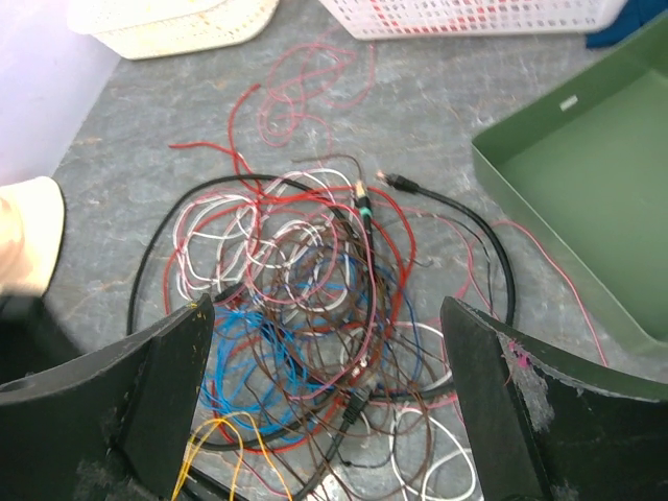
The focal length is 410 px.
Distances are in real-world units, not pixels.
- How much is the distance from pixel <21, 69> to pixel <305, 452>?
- 72.6 centimeters
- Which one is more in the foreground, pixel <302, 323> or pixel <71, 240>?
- Pixel <302, 323>
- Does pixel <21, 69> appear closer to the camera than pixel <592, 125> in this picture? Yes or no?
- No
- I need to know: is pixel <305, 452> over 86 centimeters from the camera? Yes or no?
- No
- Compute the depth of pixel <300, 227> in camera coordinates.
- 42.7 centimeters
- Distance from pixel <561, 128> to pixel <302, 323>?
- 29.7 centimeters
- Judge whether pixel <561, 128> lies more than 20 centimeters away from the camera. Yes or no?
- Yes
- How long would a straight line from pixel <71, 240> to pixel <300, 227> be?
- 35.9 centimeters
